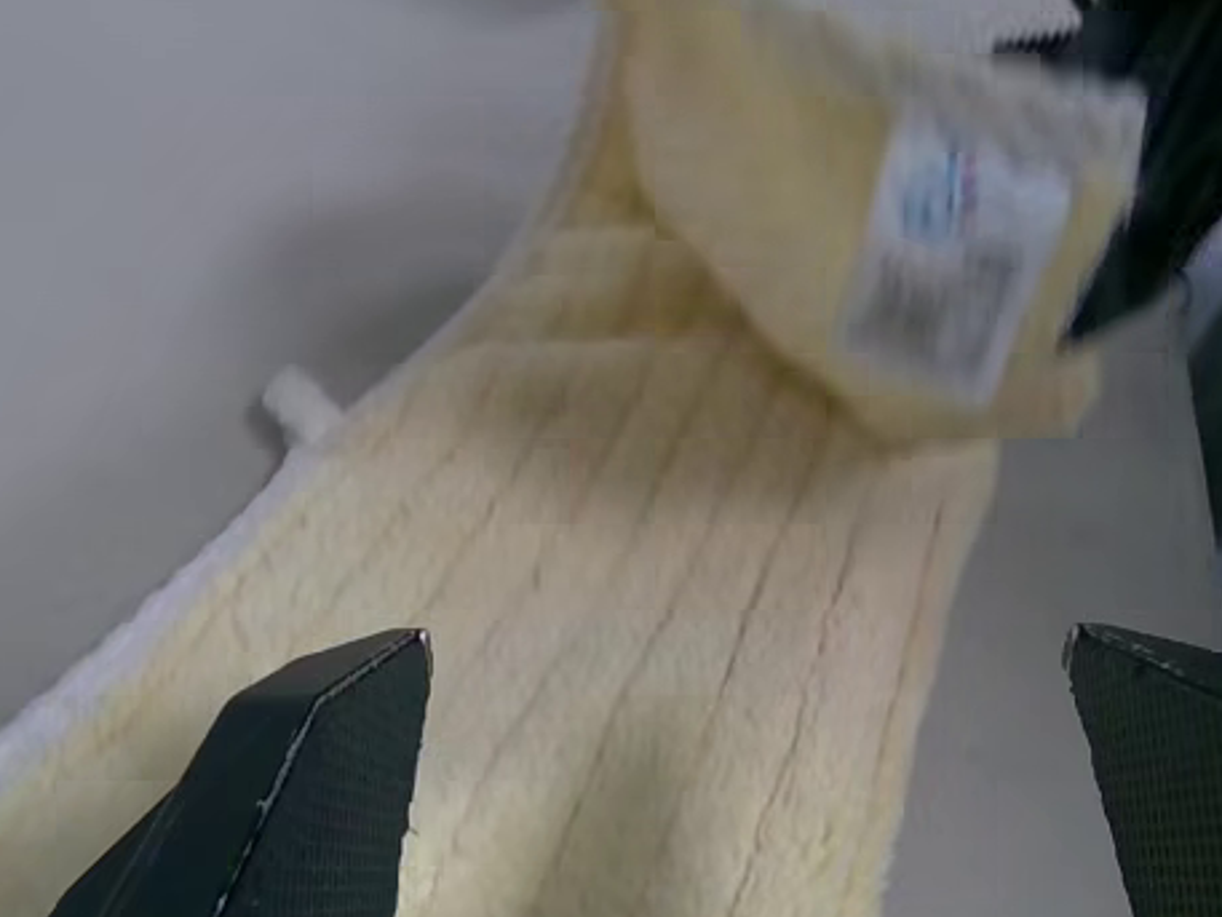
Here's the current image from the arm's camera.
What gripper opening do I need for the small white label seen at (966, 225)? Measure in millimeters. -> approx. 25 millimeters
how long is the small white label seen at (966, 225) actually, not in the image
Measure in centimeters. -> approx. 3.5 centimeters
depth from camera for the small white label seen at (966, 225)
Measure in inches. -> approx. 5.7 inches
